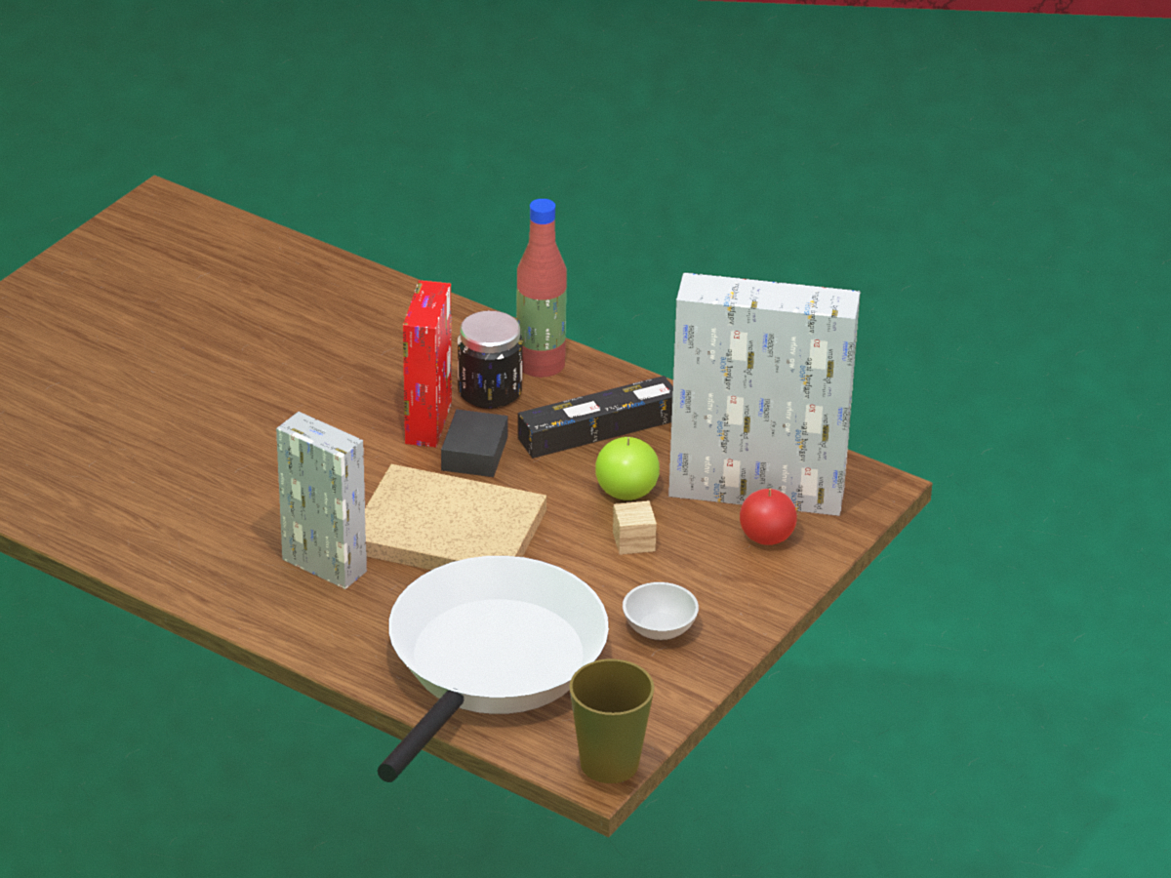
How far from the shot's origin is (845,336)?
375.7 centimetres

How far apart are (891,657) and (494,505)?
49.34 inches

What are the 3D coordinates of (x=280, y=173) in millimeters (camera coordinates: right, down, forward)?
(-546, -476, 6007)

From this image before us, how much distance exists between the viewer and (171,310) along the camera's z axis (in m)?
4.22

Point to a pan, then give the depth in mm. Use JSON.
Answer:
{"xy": [492, 640], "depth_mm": 3713}

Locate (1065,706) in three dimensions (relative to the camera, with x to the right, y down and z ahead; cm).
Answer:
(69.8, 39.0, 488.7)

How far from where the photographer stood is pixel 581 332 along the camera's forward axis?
221.52 inches

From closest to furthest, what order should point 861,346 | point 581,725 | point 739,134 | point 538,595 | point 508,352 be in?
point 581,725 < point 538,595 < point 508,352 < point 861,346 < point 739,134

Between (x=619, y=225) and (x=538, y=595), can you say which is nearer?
(x=538, y=595)

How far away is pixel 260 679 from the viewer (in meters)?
4.91

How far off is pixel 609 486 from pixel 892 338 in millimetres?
1815

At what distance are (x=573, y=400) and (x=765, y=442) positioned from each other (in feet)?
0.90

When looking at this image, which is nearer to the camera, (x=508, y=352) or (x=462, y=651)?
(x=462, y=651)

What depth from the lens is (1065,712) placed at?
487.7 cm

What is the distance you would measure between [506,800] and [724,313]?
1.17 metres

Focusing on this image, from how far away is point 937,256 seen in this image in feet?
19.13

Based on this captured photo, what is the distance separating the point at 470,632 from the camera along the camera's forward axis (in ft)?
12.21

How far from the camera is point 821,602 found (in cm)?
379.4
